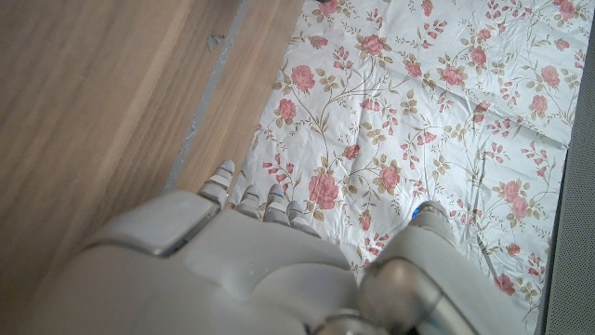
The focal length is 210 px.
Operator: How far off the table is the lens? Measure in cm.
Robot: 12 cm
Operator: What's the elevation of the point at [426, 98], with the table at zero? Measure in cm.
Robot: 40 cm
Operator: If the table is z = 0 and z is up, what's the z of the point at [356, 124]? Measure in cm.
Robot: 23 cm
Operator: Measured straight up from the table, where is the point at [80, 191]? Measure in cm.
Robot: 0 cm
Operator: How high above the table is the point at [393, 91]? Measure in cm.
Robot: 30 cm
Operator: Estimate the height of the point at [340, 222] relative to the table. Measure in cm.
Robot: 27 cm
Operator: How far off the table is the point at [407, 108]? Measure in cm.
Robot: 35 cm
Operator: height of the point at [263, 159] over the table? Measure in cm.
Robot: 4 cm
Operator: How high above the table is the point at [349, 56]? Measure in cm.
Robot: 16 cm
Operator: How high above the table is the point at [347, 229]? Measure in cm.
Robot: 29 cm
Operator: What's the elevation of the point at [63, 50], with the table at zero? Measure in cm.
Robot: 0 cm
